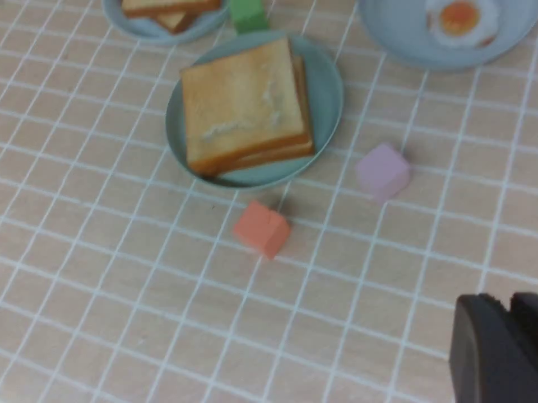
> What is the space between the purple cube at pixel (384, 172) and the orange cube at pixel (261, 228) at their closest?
0.073 metres
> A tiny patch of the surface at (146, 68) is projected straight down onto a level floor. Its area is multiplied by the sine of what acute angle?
90 degrees
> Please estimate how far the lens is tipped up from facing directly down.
28 degrees
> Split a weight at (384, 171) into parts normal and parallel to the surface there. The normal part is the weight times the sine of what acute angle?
88 degrees
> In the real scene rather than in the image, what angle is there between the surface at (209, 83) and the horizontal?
4 degrees
